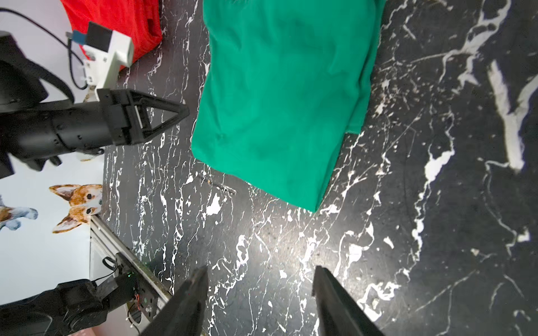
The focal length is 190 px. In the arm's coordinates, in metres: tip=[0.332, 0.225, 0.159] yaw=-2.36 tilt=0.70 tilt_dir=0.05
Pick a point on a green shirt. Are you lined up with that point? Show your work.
Green shirt: pixel (285, 95)
Spot straight below the gripper: (329, 215)
Error right in the image ≈ -0.046 m
Error up in the image ≈ 0.131 m
Image right, in the arm's axes = (cos(yaw), sin(yaw)) = (cos(-2.36), sin(-2.36)) = (-0.710, -0.704)
Image up, in the arm's axes = (-sin(yaw), cos(yaw)) = (0.704, -0.710)
Move = error right * image right + error up * image up = -0.046 * (-0.710, -0.704) + 0.131 * (0.704, -0.710) = (0.125, -0.061) m
Goal = tip + move = (0.332, 0.225) + (0.125, -0.061) = (0.457, 0.164) m
Distance to move = sqrt(0.125^2 + (-0.061)^2) = 0.139 m
Lined up (within 0.02 m)? 0.139 >= 0.02, so no
